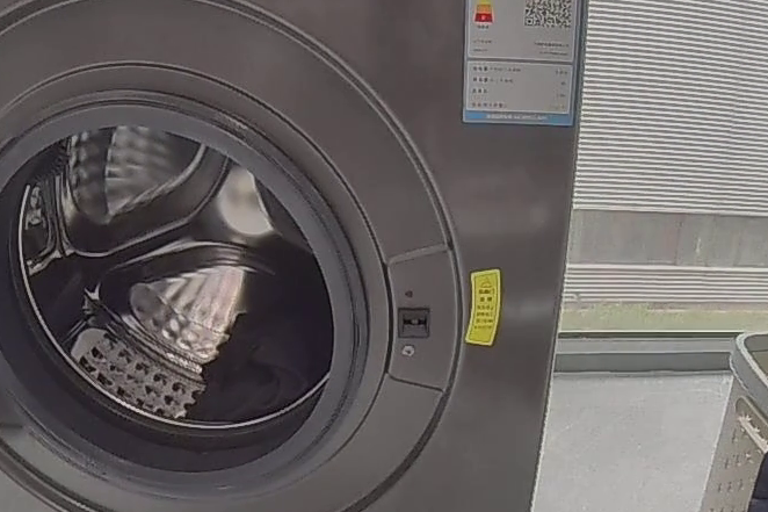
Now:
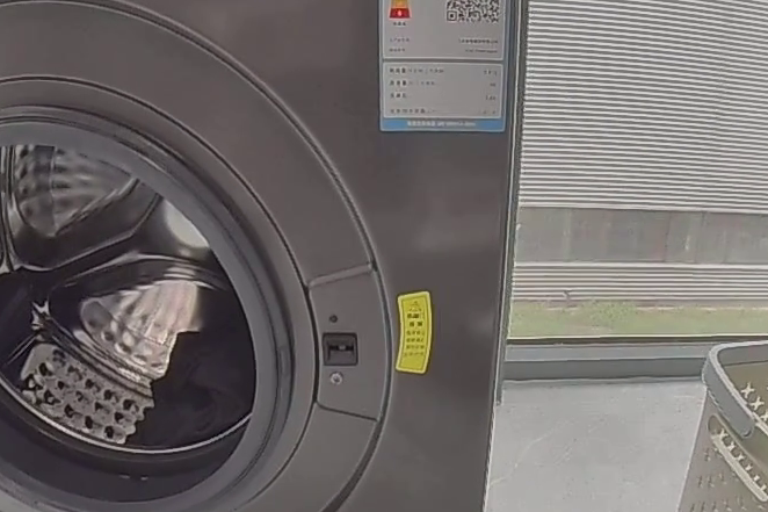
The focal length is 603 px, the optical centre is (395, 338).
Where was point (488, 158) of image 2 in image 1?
[556, 150]
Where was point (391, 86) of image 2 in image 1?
[473, 82]
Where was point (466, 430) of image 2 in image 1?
[524, 404]
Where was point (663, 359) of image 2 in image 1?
[685, 353]
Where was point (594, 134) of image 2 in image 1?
[612, 131]
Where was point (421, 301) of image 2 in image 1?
[492, 278]
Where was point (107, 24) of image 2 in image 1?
[210, 17]
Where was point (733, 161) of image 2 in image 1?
[750, 163]
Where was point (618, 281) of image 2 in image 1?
[638, 278]
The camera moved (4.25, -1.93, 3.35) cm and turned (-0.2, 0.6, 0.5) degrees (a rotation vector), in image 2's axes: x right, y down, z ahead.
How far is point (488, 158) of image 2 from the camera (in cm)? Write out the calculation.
Match in image 1: (556, 150)
Lens distortion: too large to triangulate
Estimated depth ≈ 31.9 cm
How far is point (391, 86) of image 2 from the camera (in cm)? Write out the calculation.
Match in image 1: (473, 82)
Lens distortion: too large to triangulate
Estimated depth ≈ 30.1 cm
